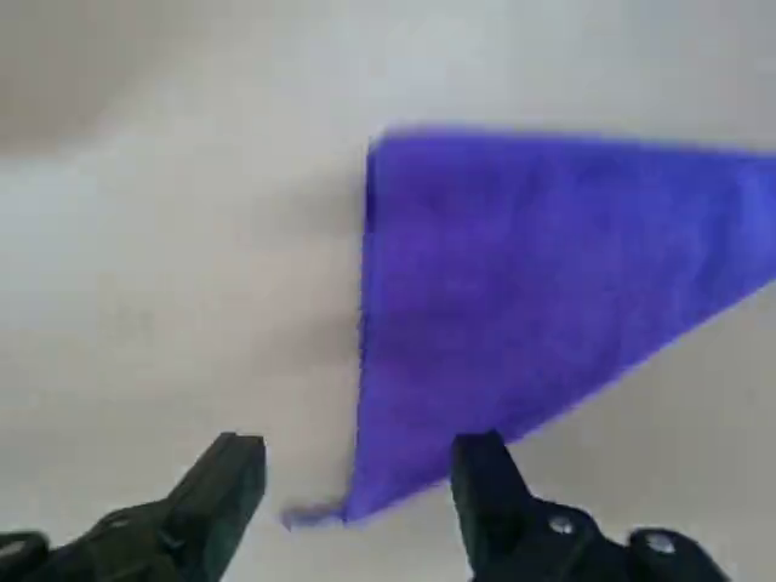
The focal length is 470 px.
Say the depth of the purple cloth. 269 millimeters
